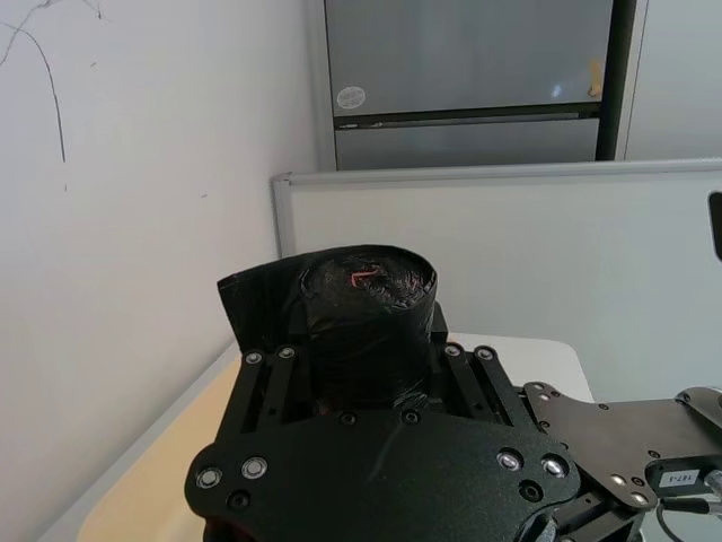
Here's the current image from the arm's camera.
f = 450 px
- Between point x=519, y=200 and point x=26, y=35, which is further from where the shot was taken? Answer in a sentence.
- Between point x=26, y=35 and point x=519, y=200, the one lying at greater depth is point x=519, y=200.
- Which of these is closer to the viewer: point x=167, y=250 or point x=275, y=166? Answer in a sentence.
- Of point x=167, y=250 and point x=275, y=166, the camera is closer to point x=167, y=250.
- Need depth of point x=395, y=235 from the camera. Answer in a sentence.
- Point x=395, y=235 sits 0.82 m from the camera.
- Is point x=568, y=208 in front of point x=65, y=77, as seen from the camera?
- no
